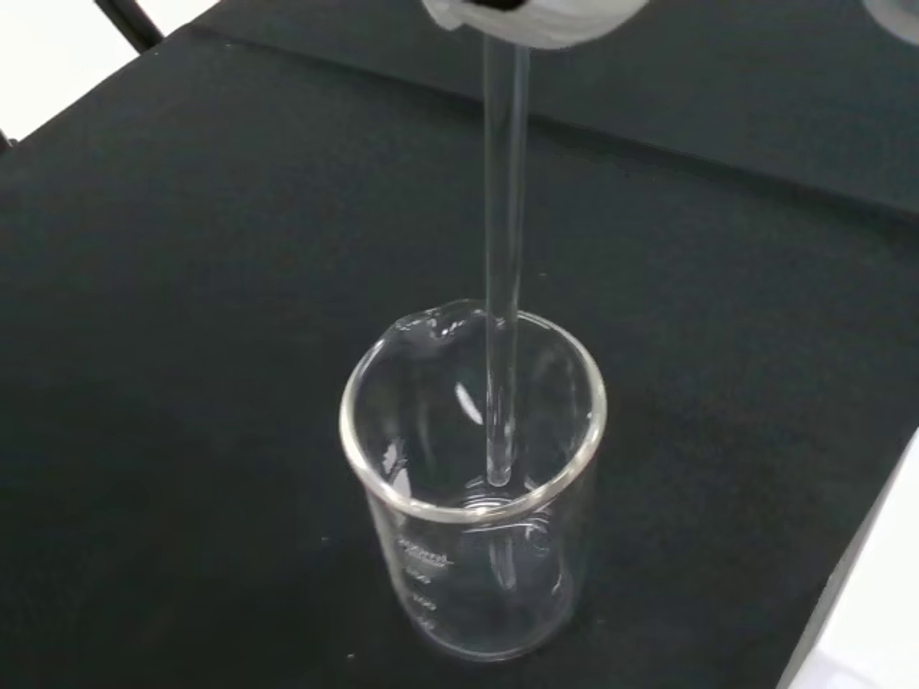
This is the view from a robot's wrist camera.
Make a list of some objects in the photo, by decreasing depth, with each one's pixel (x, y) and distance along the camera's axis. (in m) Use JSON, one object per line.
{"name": "clear glass beaker", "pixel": [484, 572], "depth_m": 0.231}
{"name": "white box", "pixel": [863, 630], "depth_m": 0.192}

